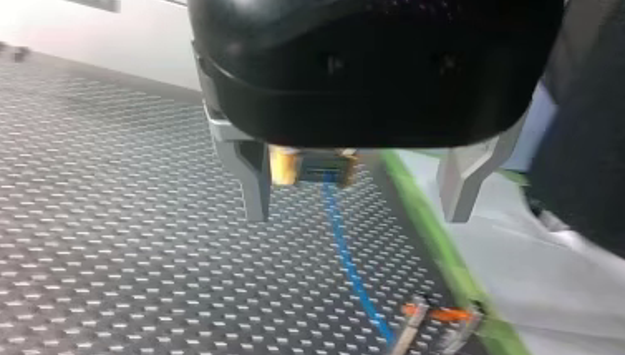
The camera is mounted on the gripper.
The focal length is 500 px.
How far back from the lens is the spot at <322, 324>?
424 millimetres
Depth estimate for the spot at <198, 314>, please.
391 millimetres
Looking at this photo, what's the depth of the spot at <615, 249>?
796 millimetres
